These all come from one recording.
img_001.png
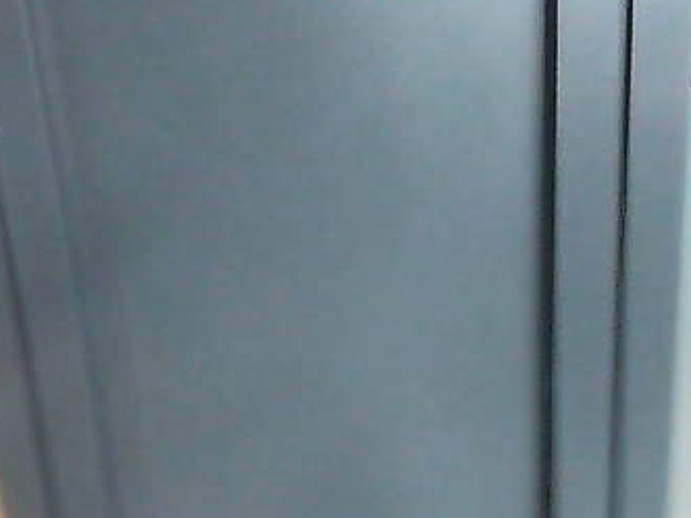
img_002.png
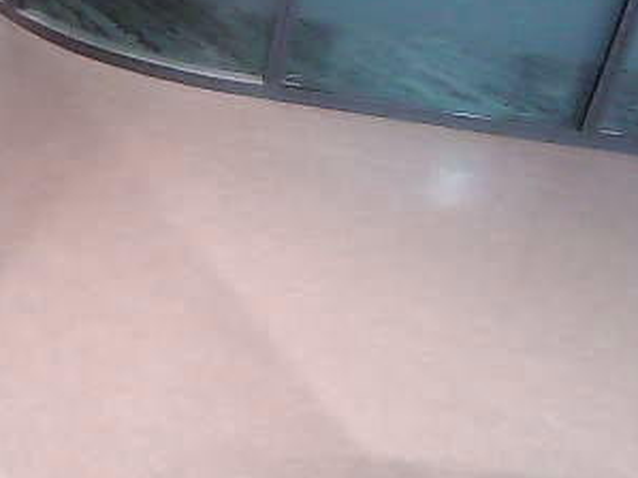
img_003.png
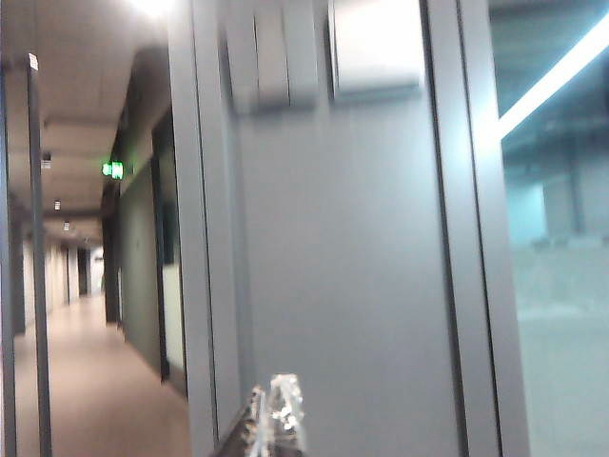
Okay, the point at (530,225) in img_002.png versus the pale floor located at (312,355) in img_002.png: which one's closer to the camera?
The pale floor located at (312,355) in img_002.png.
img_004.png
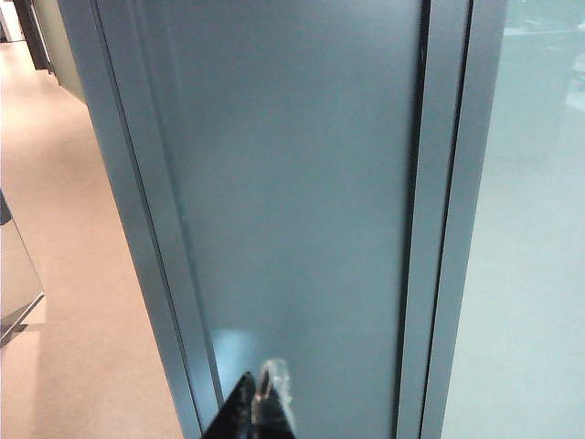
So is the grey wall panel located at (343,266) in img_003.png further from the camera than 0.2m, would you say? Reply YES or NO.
YES.
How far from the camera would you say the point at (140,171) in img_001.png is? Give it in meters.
Roughly 0.392m.
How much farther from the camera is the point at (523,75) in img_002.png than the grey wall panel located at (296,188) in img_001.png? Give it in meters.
2.647m.
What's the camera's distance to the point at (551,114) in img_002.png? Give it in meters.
Roughly 3.120m.
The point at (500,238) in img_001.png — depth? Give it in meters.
Roughly 0.404m.
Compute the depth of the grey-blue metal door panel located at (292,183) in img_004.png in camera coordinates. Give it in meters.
Roughly 0.349m.
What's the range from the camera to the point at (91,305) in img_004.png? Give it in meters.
Roughly 1.660m.
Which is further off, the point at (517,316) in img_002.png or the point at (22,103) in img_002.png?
The point at (22,103) in img_002.png.
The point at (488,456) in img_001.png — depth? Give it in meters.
Roughly 0.430m.
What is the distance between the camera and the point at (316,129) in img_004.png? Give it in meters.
Roughly 0.329m.
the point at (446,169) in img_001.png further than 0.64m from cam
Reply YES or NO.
NO.
